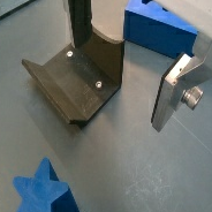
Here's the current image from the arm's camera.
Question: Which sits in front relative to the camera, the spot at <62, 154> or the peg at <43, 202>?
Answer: The peg at <43, 202>.

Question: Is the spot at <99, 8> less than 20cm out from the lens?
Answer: No.

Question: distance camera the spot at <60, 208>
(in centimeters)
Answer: ~14.8cm.

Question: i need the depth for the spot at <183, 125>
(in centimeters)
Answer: ~27.1cm.

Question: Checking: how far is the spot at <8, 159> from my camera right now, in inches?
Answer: ~9.8in.

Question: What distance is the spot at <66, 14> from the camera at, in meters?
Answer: ~0.392m.

